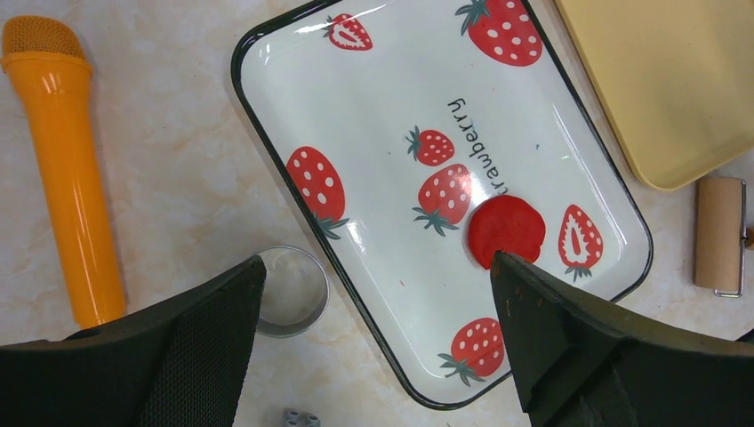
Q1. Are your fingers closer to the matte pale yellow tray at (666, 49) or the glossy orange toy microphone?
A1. glossy orange toy microphone

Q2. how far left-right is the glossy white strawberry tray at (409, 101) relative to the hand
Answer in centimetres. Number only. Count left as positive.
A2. -2.2

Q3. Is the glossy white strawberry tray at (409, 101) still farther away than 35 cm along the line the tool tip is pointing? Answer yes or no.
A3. No.

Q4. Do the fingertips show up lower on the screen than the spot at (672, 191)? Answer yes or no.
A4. Yes.

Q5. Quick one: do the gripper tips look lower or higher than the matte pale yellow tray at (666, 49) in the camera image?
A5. Lower.

